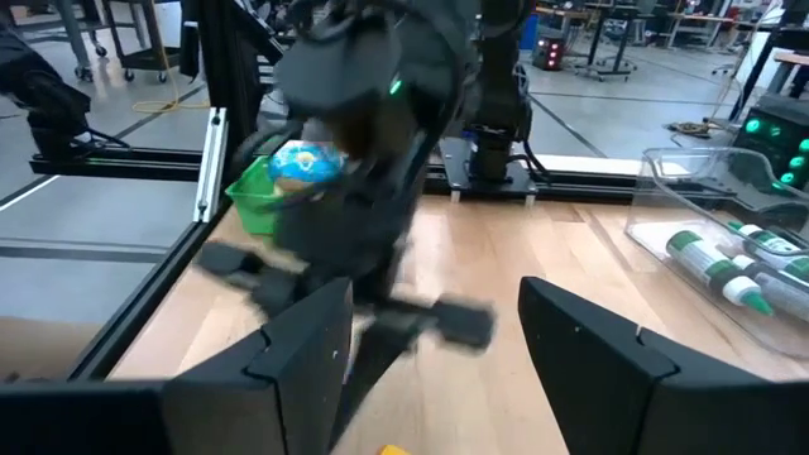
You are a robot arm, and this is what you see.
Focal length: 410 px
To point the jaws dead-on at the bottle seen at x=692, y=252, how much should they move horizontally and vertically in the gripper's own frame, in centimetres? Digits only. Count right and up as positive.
[29.1, -12.2]
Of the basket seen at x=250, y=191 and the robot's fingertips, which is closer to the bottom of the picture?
The robot's fingertips
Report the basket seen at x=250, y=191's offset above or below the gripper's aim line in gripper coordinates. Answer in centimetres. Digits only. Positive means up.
-7.3
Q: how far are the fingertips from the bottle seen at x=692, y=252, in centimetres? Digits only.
43.1
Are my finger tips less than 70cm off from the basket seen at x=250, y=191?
Yes
